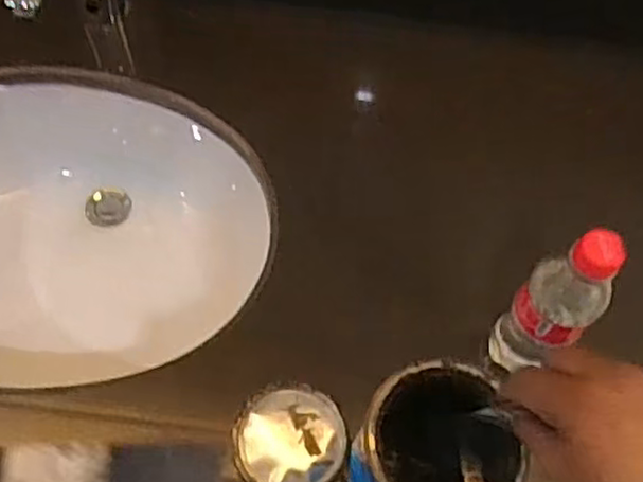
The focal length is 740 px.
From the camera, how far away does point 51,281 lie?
84.8 centimetres

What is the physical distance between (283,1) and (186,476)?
2.366 feet

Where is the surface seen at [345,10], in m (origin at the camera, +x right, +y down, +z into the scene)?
(0.031, -0.298, 0.960)

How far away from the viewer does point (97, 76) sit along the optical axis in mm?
733

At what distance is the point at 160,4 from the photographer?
0.90 m

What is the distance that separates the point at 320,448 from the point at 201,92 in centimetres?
53.8

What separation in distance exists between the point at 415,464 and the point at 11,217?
0.56m

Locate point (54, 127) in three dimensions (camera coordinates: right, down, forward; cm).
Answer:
(-32.5, -13.8, 89.8)

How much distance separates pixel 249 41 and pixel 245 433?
0.55 m

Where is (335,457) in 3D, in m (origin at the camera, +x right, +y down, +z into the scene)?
(0.011, 0.173, 0.589)

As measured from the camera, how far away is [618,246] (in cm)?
46.9

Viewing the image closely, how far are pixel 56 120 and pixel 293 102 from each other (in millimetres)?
301

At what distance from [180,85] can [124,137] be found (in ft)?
0.34

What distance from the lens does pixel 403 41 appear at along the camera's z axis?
3.183 feet

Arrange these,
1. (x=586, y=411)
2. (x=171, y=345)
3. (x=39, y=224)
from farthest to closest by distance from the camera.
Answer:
(x=39, y=224), (x=171, y=345), (x=586, y=411)

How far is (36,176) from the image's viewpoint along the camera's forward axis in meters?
0.90

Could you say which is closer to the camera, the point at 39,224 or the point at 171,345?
the point at 171,345

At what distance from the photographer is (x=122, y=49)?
822 mm

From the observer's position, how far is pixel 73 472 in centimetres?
34.2

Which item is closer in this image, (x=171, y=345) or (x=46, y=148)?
(x=171, y=345)

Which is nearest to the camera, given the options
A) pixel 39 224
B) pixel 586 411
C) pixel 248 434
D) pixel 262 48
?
pixel 586 411

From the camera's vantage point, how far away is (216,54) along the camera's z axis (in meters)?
0.94

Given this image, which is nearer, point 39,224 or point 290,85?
point 39,224
